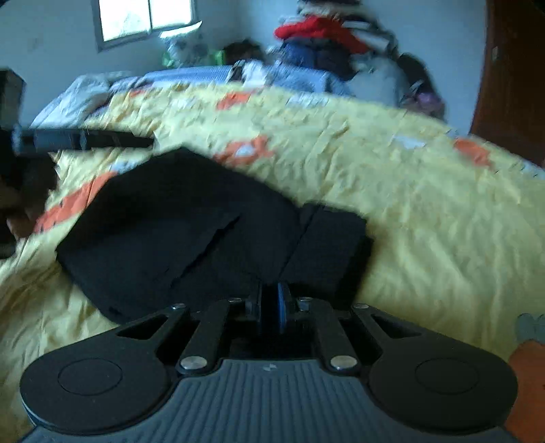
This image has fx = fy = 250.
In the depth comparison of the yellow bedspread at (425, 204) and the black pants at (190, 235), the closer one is the black pants.
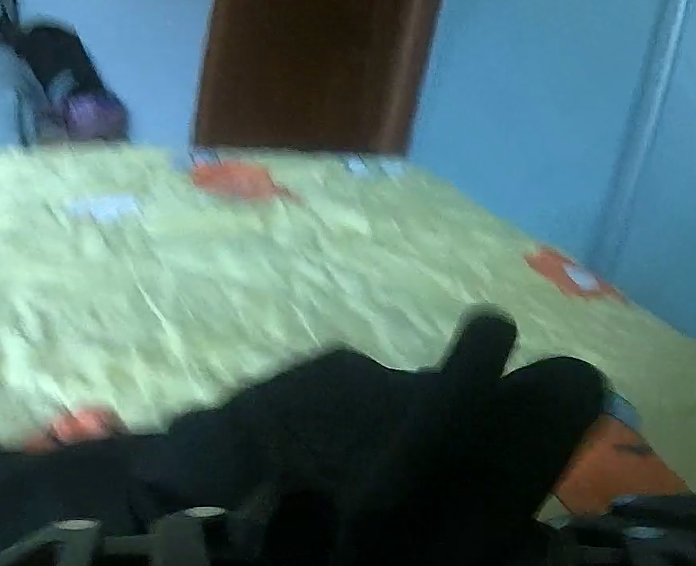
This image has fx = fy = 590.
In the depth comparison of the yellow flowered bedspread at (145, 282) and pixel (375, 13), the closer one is the yellow flowered bedspread at (145, 282).
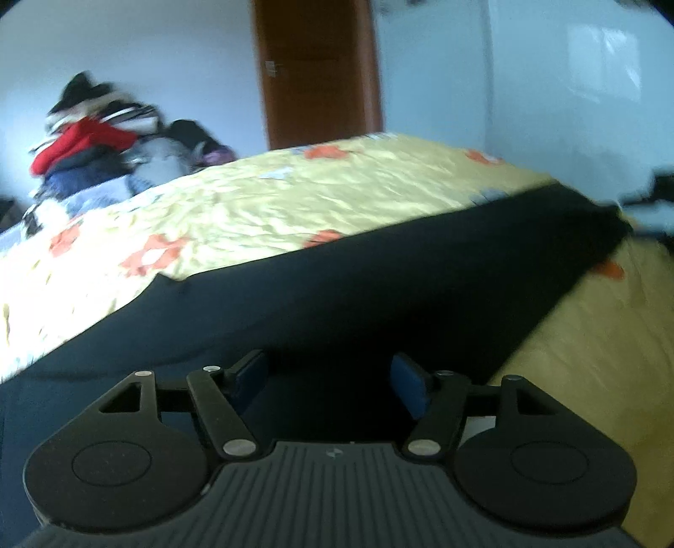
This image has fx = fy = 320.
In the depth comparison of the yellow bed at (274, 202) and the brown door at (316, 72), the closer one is the yellow bed.
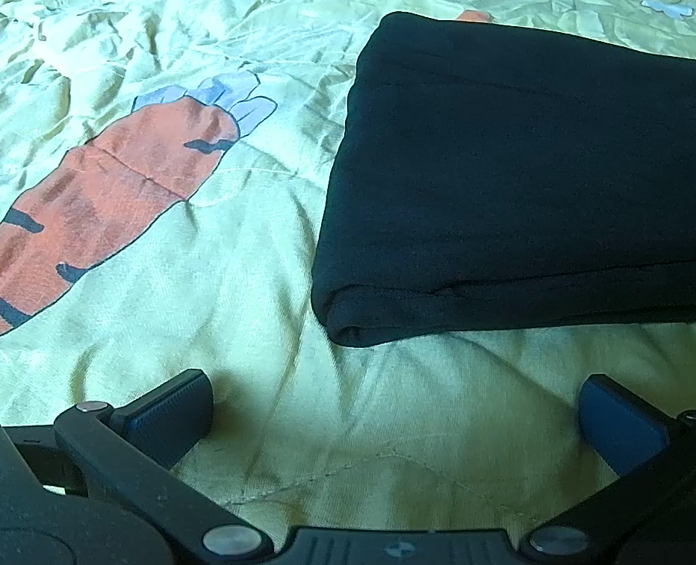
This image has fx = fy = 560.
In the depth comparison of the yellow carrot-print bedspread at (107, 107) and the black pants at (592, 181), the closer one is the black pants.
